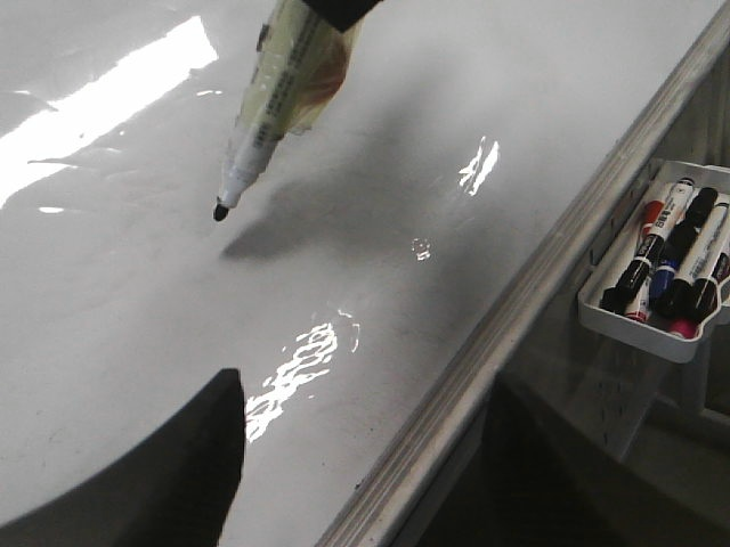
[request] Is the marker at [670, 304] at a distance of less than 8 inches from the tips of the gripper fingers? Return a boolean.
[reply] false
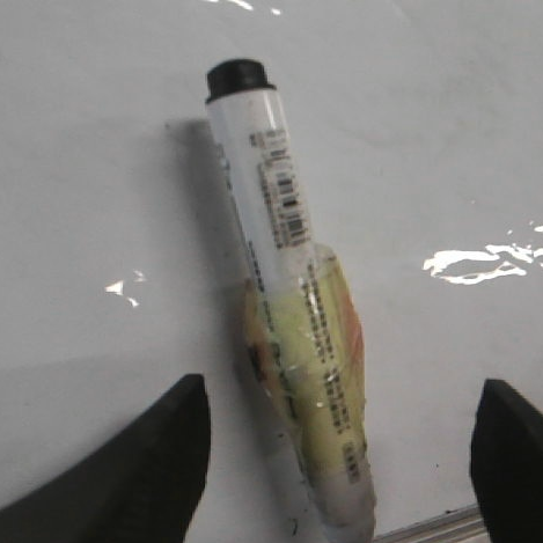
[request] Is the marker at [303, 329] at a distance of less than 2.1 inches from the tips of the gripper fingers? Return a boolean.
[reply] true
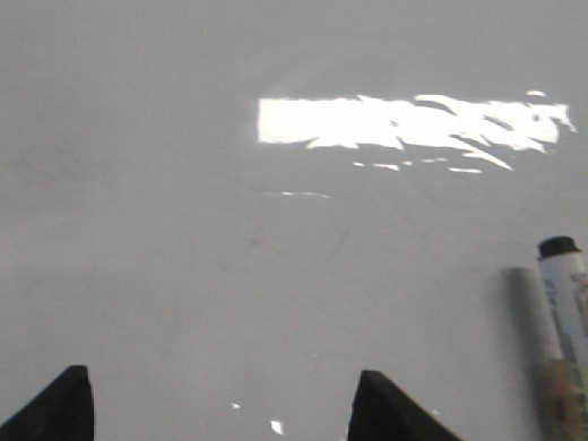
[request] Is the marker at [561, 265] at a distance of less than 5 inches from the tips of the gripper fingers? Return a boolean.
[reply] false
